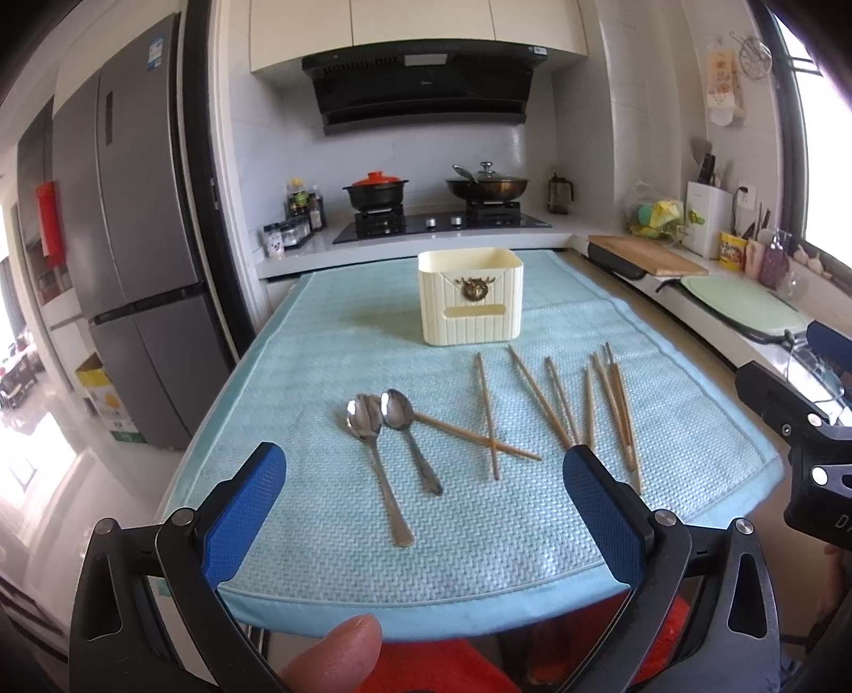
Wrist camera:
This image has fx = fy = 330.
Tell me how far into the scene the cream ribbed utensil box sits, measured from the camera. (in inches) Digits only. 19.1
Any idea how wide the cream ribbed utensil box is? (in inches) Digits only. 6.3
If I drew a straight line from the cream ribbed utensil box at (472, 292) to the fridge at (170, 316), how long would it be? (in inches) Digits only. 43.2
